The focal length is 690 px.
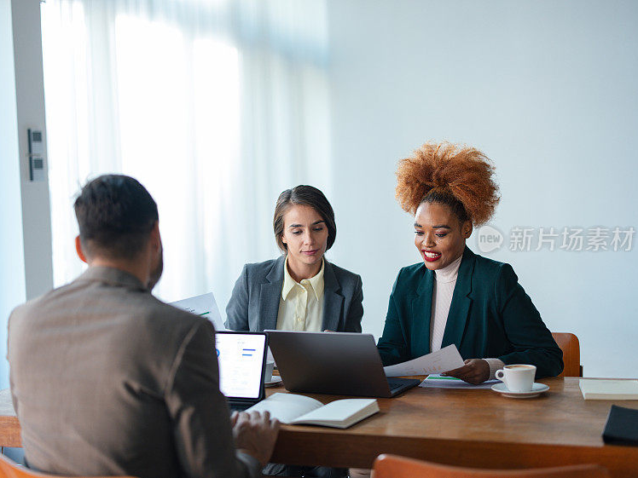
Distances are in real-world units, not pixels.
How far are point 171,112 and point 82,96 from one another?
69 centimetres

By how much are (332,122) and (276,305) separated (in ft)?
9.49

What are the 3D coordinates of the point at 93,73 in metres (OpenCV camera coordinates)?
(-1.22, -0.90, 3.78)

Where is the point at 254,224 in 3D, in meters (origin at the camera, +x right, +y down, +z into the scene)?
(-0.47, -0.11, 5.10)

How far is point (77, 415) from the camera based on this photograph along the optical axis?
4.29ft

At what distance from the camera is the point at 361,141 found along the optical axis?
5380 mm

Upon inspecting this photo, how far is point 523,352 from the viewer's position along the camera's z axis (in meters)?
2.28

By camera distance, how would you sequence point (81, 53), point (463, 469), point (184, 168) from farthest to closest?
point (184, 168) > point (81, 53) > point (463, 469)

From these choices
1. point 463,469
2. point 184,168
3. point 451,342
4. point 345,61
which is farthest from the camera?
point 345,61

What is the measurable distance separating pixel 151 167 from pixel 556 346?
2693 mm

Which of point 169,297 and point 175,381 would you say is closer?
point 175,381

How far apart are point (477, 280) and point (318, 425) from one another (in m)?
1.02

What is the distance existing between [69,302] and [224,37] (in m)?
3.82

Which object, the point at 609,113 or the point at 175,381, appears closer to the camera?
the point at 175,381

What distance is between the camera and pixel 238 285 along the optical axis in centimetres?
294

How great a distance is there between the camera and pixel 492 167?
8.65 ft

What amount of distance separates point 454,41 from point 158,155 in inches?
93.3

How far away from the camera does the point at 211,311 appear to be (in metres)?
2.39

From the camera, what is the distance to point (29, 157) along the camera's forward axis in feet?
11.5

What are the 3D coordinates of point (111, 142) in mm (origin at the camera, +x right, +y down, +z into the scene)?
(-1158, -537, 3885)

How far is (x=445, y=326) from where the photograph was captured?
2535 millimetres

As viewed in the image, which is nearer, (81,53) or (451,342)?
(451,342)

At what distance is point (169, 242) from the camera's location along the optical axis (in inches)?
171
